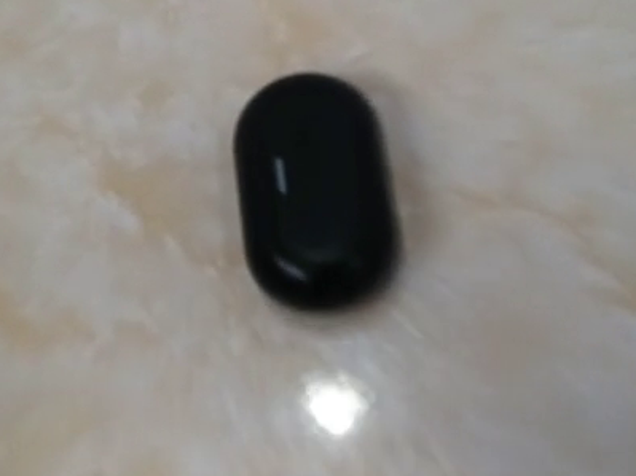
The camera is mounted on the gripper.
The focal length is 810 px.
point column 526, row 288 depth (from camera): 21 cm
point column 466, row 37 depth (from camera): 24 cm
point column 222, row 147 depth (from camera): 23 cm
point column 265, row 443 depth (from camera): 20 cm
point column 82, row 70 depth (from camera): 25 cm
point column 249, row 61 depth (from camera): 24 cm
